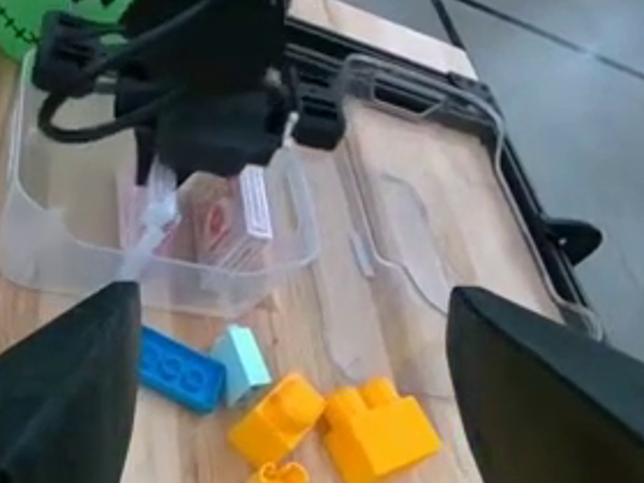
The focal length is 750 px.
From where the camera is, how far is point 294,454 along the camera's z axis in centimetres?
48.3

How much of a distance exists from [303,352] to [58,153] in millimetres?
225

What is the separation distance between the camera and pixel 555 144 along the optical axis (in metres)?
3.234

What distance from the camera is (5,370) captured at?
7.3 cm

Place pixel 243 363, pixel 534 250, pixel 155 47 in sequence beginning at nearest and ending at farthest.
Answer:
pixel 155 47
pixel 243 363
pixel 534 250

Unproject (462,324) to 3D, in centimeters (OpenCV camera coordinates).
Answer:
(1.8, 1.1, 10.5)

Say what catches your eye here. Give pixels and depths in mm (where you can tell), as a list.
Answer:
- bin (65, 229)
- blue brick (178, 370): 456 mm

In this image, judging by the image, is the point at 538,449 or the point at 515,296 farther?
the point at 515,296

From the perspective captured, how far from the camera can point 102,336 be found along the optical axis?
0.084m

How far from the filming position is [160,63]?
321 millimetres

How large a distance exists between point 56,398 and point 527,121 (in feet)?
10.897

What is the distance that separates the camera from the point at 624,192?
327.1 cm

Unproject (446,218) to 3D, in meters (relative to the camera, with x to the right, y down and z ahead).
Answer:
(0.117, -0.023, 0.744)

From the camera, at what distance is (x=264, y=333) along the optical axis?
1.735 feet

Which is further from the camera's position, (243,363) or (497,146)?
(497,146)

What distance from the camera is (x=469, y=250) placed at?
73.2 centimetres

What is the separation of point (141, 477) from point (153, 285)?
115 mm

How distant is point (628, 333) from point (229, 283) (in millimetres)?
2392
